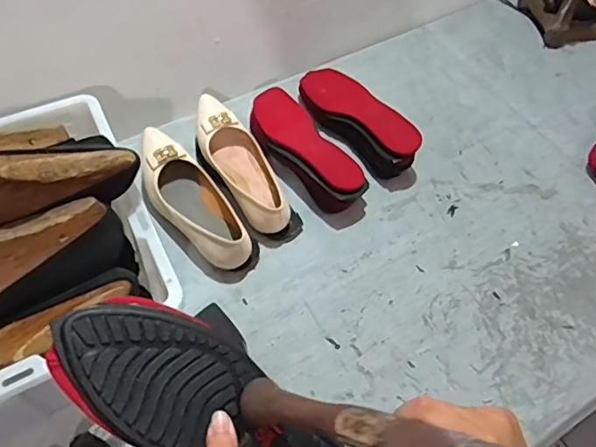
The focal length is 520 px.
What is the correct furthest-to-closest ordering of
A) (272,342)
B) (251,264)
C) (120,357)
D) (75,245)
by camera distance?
1. (251,264)
2. (272,342)
3. (75,245)
4. (120,357)

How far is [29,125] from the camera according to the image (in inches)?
25.84

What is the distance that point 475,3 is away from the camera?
106.5cm

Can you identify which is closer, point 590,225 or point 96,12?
point 96,12

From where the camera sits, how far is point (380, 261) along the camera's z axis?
0.721 metres

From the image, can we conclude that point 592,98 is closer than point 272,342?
No

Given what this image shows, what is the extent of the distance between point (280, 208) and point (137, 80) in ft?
1.001

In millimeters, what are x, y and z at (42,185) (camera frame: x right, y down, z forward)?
(-236, -35, 482)

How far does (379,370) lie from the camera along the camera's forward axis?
624 millimetres

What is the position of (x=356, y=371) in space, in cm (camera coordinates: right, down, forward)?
(7.0, 17.6, 62.3)

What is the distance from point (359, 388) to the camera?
61.0 cm

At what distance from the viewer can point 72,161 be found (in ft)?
1.597

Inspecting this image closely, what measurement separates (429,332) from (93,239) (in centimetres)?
41.0

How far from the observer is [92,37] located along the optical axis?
2.276ft

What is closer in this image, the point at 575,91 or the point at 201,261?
the point at 201,261

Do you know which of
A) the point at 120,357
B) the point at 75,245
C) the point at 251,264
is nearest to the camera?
the point at 120,357

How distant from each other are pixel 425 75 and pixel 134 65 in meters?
0.521

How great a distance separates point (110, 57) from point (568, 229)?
69.9cm

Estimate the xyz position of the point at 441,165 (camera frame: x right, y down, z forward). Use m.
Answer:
(0.228, -0.092, 0.820)

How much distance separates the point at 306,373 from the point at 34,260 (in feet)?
1.058

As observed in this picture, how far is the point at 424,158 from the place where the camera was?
823 mm

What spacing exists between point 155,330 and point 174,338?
1.3cm

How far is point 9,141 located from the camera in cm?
62.4
